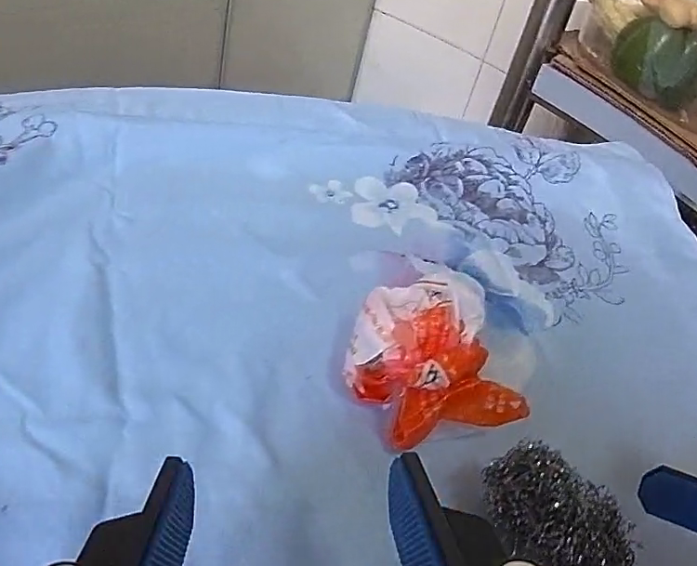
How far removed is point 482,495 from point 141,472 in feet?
0.409

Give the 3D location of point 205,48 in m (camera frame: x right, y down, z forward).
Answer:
(-0.208, -0.359, 0.800)

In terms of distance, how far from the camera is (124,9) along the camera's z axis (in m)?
0.642

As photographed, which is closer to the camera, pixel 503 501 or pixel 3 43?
pixel 503 501

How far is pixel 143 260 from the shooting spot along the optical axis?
24.4cm

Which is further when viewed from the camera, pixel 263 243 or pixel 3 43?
pixel 3 43

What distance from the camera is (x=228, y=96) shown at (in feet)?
1.101

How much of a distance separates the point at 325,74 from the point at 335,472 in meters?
1.012

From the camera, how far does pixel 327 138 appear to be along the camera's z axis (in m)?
0.330

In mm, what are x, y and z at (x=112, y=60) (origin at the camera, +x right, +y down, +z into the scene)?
(-307, -303, 680)

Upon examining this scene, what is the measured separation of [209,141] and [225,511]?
0.684 feet

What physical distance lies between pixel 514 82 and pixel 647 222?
243 mm

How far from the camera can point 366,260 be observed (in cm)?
28.0

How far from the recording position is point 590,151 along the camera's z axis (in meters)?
0.399

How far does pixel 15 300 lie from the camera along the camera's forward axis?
209 millimetres

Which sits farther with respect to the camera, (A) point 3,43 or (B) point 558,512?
(A) point 3,43

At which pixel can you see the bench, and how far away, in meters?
(39,291), 0.217 meters

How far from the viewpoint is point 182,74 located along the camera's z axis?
0.797m
